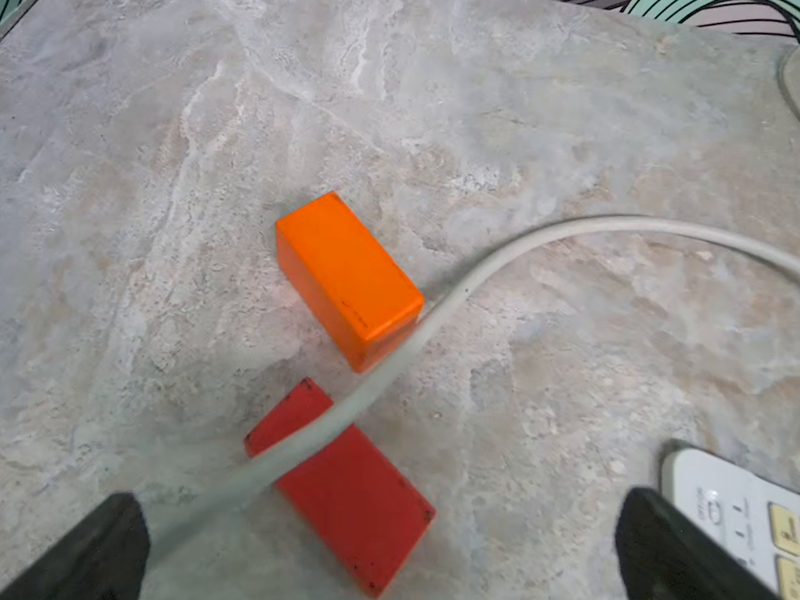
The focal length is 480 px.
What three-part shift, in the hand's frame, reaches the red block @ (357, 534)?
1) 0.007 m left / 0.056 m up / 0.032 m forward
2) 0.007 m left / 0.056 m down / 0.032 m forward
2
